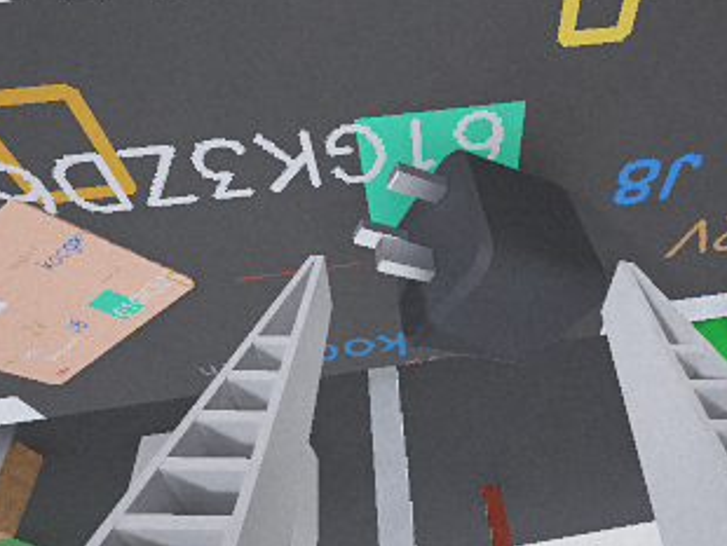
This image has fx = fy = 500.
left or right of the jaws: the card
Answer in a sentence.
The answer is left.
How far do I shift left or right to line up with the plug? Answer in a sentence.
It comes to 0.4 cm right.
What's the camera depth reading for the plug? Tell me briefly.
Roughly 11.1 cm.
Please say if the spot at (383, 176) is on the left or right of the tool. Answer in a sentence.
That's left.
